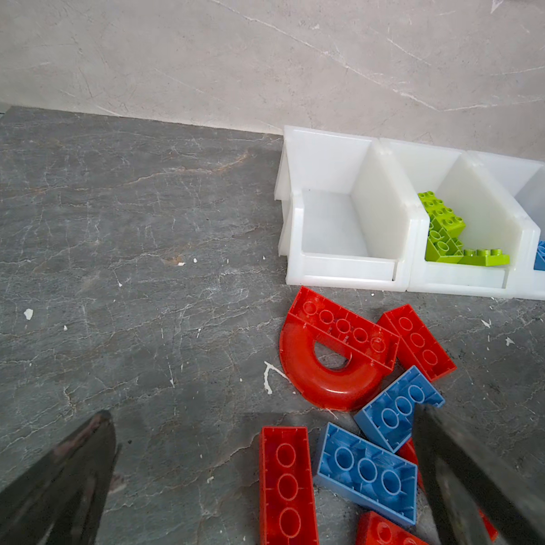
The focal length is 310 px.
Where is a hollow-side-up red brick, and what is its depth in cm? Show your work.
Pixel: (287, 486)
Edge pixels: (260, 485), (313, 485)
Size in pixels = 313 − 260 = 53 px
True size ≈ 3.3 cm
Depth = focal length × true size / size in pixels = 310 × 3.3 / 53 = 19.3 cm
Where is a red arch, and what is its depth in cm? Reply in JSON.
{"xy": [332, 373], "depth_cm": 25.1}
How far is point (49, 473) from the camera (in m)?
0.072
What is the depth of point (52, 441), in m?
0.203
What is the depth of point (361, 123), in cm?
54.7
